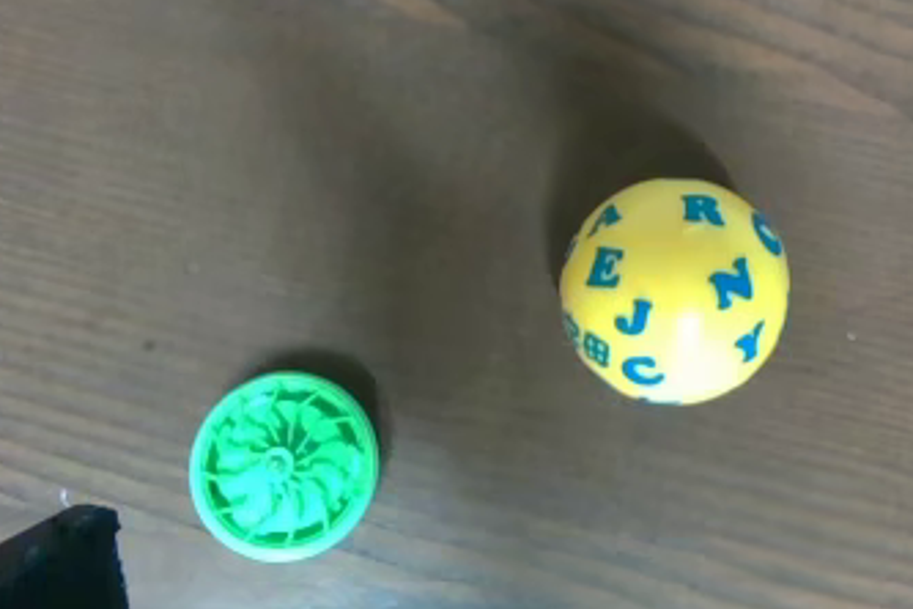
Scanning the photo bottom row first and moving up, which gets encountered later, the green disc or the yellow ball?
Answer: The yellow ball.
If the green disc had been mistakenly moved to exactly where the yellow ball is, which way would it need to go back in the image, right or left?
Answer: Left.
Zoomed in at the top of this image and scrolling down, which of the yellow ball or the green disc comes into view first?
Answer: The yellow ball.
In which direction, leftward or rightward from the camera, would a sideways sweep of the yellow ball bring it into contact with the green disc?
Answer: Leftward.
